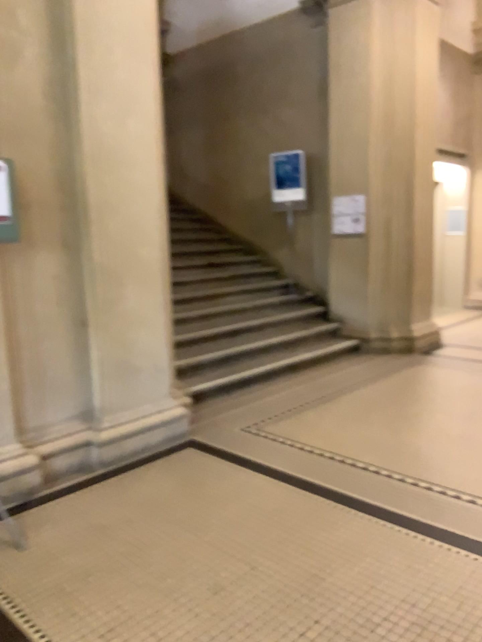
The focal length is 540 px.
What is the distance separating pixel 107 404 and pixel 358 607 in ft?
6.65

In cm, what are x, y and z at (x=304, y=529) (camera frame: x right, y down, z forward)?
(30, 102, 262)

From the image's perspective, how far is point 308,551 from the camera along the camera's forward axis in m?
2.43

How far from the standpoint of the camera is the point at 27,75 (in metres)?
3.00

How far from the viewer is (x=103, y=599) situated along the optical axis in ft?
7.06

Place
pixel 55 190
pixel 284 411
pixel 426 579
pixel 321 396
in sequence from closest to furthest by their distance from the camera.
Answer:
pixel 426 579 < pixel 55 190 < pixel 284 411 < pixel 321 396

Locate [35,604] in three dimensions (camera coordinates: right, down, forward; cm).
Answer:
(-81, 112, 213)

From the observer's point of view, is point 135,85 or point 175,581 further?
point 135,85

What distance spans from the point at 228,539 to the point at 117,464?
112 centimetres

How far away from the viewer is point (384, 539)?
2518 millimetres

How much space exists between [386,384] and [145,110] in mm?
3133

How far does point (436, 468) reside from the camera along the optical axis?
10.6 ft

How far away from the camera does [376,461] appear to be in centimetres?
336

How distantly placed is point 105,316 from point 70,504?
113 cm

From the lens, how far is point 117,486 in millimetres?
3135

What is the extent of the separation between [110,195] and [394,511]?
244 centimetres

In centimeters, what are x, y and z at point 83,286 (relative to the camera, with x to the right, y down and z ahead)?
(-99, -21, 338)

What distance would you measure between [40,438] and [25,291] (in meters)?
0.88

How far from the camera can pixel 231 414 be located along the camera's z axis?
4.37m

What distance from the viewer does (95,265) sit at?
11.0ft

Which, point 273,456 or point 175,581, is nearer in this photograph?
point 175,581

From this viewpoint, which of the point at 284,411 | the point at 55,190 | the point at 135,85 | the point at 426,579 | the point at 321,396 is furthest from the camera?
the point at 321,396

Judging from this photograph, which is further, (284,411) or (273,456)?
(284,411)
